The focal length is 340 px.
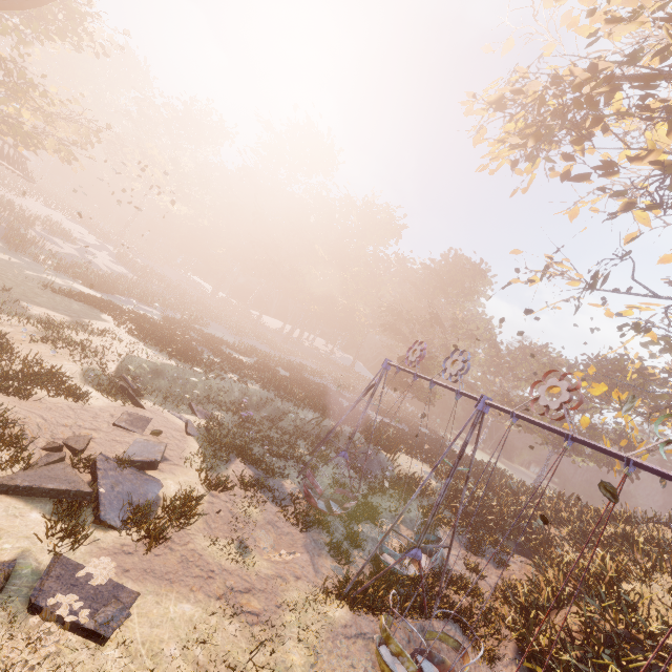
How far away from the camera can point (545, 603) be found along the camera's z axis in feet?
34.9

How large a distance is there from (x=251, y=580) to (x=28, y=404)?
8541 mm

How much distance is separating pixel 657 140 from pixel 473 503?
65.8 ft

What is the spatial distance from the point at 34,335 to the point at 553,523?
29.3m

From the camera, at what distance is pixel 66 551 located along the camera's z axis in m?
6.16

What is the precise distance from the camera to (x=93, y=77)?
7212 cm

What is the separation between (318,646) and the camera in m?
6.91

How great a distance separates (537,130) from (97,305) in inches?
1082

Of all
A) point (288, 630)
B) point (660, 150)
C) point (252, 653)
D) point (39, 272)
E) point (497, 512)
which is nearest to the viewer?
point (252, 653)

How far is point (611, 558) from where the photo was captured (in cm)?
1252

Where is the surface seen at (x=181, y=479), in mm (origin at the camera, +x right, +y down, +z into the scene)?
(-4710, 4359, 10219)

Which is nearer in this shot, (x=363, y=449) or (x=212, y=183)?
(x=363, y=449)

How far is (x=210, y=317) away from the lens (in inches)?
1912

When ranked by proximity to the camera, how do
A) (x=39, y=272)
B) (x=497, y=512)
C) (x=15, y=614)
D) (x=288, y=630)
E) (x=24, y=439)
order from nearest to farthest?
(x=15, y=614), (x=288, y=630), (x=24, y=439), (x=497, y=512), (x=39, y=272)

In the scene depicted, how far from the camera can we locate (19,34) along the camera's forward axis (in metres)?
21.7

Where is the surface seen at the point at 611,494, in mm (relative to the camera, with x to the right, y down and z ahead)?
(4480, 2568, 5461)

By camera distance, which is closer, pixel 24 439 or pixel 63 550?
pixel 63 550

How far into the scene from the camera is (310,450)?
60.5ft

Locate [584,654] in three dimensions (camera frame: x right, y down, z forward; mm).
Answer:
(6929, 8892, 9375)

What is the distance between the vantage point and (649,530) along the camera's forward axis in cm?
1638

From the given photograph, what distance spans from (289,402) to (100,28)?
3264 centimetres

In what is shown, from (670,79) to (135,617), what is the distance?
23.3 metres
